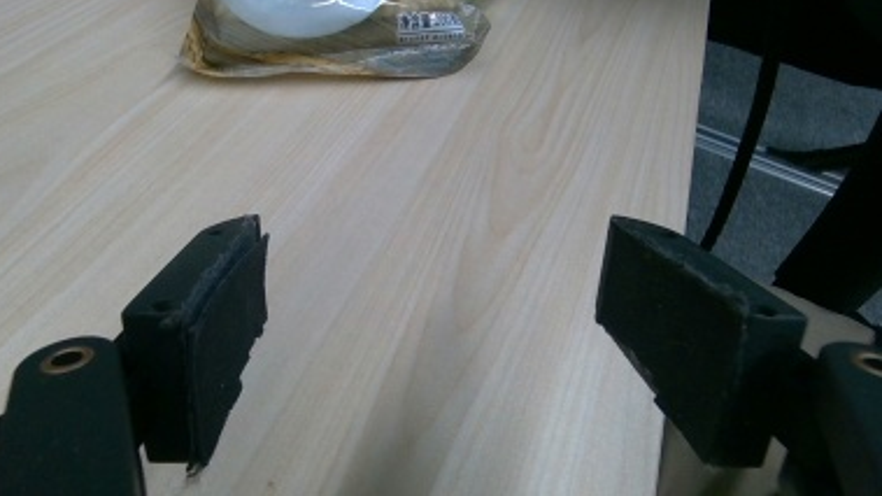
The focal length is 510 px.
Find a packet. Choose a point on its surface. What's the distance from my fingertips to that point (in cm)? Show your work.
Where the fingertips would meet: pixel (431, 250), depth ≈ 11.4 cm
Packet: pixel (331, 5), depth ≈ 22.6 cm
Ahead = object depth - fingertip depth = 22.6 - 11.4 = 11.2 cm
Right of the fingertips ≈ -3.5 cm
Down from the fingertips ≈ -10.2 cm
Total distance = √(ahead² + right² + down²) = √(11.2² + (-3.5)² + (-10.2)²) = 15.5 cm
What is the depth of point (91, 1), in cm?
25.8
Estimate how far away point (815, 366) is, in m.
0.07
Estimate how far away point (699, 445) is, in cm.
7.3
